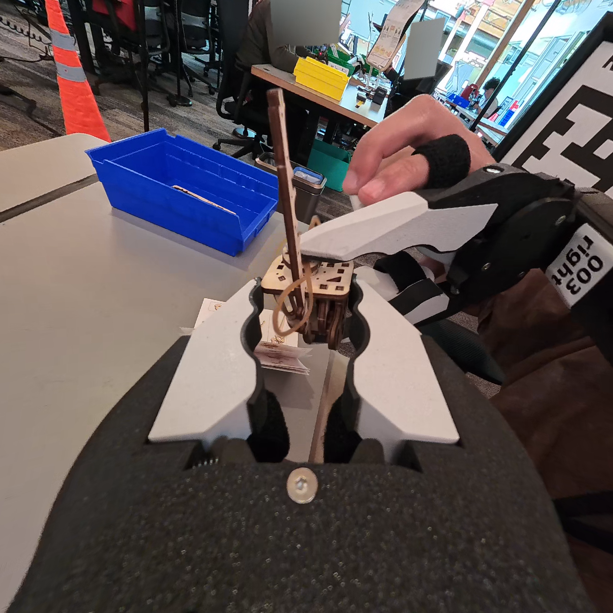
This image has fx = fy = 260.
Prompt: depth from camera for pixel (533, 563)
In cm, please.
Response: 4 centimetres

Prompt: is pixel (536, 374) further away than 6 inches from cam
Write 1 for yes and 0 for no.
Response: 1

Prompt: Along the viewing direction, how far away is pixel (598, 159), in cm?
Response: 37 centimetres

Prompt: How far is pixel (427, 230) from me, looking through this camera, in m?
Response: 0.12 metres

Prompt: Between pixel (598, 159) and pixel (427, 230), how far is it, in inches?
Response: 19 inches

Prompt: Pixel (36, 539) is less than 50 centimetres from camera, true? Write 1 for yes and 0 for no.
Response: 1

